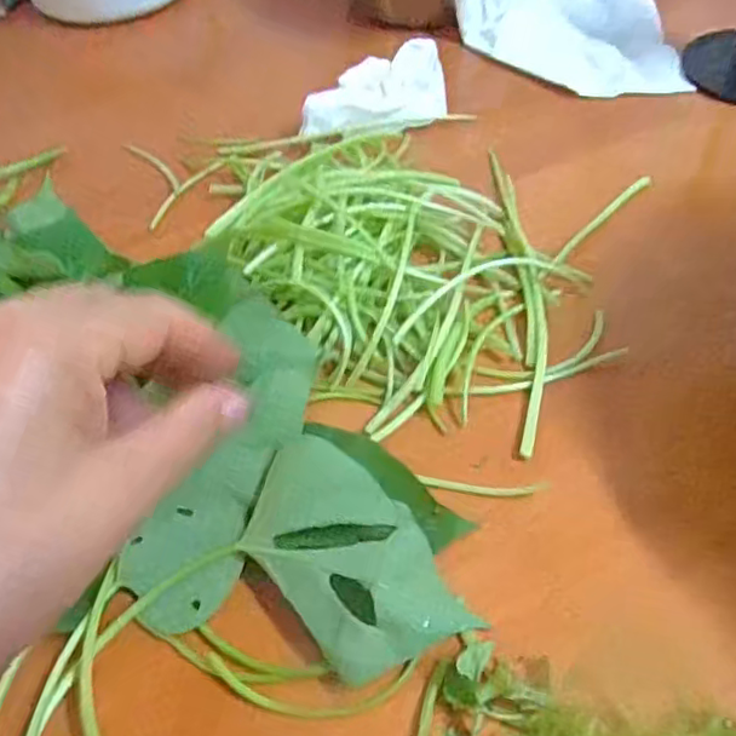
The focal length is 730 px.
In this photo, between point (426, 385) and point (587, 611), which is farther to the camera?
point (426, 385)

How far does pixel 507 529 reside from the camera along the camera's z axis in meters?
0.284

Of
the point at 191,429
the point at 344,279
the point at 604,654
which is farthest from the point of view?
the point at 344,279

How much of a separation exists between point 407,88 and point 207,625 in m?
0.353

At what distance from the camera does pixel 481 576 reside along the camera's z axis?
274mm

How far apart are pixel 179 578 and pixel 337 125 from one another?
29.5 cm

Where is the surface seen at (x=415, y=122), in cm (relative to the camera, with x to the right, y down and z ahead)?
(3.1, -15.8, 46.9)

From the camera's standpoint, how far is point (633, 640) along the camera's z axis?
0.258 m

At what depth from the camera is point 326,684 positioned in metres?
0.255

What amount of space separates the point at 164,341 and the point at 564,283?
8.95 inches

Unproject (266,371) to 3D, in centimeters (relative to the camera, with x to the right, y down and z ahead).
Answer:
(-4.2, 0.1, 30.4)

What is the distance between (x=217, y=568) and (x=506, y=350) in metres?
0.165

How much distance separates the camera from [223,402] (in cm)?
22.3

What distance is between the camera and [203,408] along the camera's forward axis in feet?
0.712

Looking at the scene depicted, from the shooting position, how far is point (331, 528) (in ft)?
0.892

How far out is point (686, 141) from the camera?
0.444 m

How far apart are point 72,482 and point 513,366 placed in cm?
22.2

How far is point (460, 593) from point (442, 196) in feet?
0.699

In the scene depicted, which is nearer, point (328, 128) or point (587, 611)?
point (587, 611)

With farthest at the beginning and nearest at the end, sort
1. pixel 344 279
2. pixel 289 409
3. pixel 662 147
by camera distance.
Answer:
pixel 662 147, pixel 344 279, pixel 289 409

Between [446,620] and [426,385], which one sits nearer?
[446,620]

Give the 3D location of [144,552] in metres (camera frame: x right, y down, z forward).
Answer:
(-0.085, 0.070, 0.276)

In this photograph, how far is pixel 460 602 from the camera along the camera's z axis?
26.8 cm
